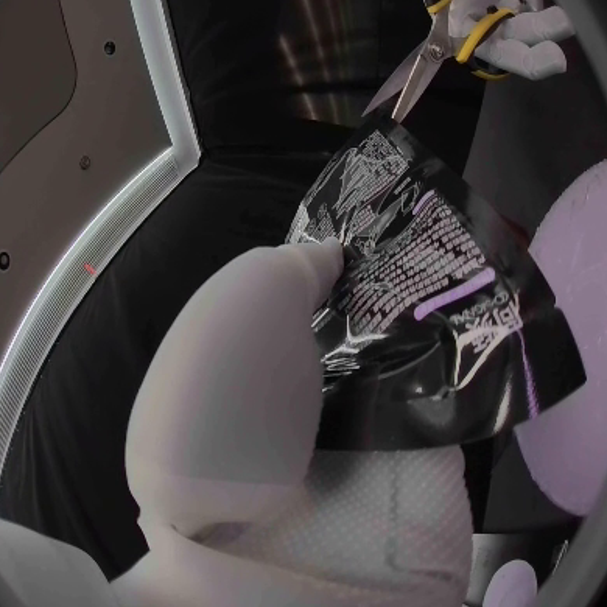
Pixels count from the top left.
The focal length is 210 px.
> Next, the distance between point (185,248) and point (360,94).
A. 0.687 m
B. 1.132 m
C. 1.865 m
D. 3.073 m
B. 1.132 m
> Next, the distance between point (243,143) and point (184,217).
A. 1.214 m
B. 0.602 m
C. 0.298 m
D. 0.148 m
B. 0.602 m
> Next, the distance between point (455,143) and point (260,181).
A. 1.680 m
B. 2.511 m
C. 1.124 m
C. 1.124 m
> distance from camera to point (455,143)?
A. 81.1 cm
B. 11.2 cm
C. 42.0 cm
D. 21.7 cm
A. 81.1 cm
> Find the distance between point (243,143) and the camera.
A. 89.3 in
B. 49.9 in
B. 49.9 in
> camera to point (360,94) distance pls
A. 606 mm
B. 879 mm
B. 879 mm
